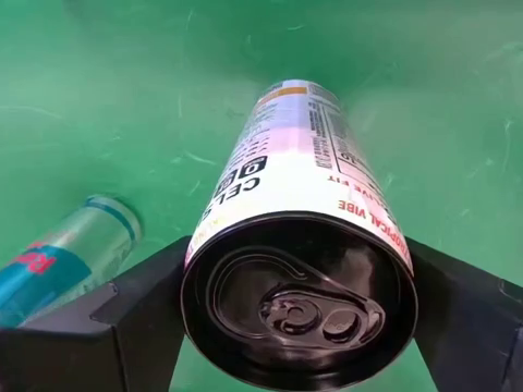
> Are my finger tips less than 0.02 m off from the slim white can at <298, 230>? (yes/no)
No.
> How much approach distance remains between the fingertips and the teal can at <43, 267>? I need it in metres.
0.073
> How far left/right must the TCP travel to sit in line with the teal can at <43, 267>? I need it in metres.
left 0.137
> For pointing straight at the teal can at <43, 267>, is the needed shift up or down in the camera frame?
down
